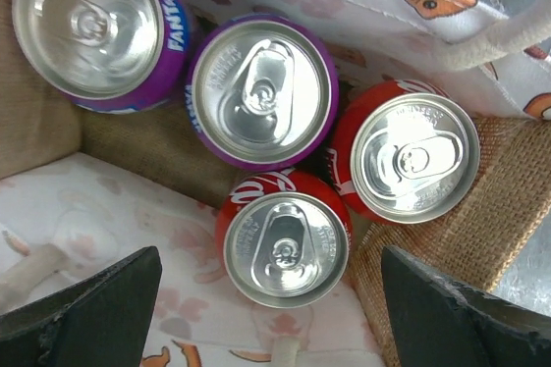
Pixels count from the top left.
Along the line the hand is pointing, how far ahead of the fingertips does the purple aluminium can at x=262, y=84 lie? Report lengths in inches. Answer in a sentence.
Looking down the gripper's axis, the fingertips are behind the purple aluminium can at x=262, y=84 by 2.0 inches.
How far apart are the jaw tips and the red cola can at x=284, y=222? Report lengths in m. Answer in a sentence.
Measured from the fingertips, the red cola can at x=284, y=222 is 0.017 meters away.
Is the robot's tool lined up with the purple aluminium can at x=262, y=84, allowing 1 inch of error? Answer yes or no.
no
